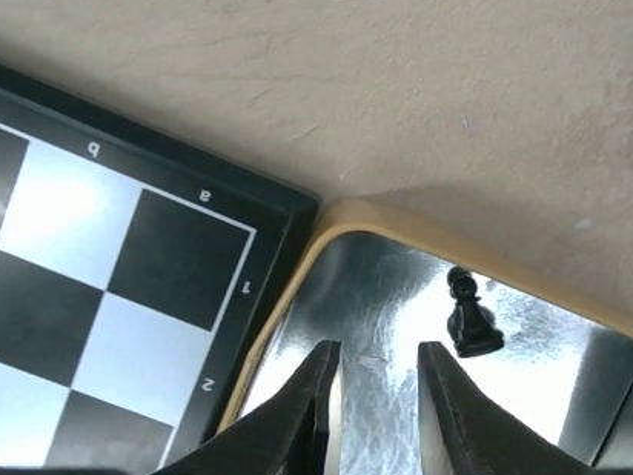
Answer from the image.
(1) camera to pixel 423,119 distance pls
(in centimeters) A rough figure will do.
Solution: About 20cm.
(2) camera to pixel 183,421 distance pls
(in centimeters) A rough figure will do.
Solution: About 20cm.
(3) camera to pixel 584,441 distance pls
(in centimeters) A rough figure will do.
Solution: About 21cm.
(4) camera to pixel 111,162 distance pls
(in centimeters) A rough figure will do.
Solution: About 19cm.
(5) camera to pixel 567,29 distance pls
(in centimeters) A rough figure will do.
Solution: About 19cm.
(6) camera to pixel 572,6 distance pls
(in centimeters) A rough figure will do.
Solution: About 19cm.
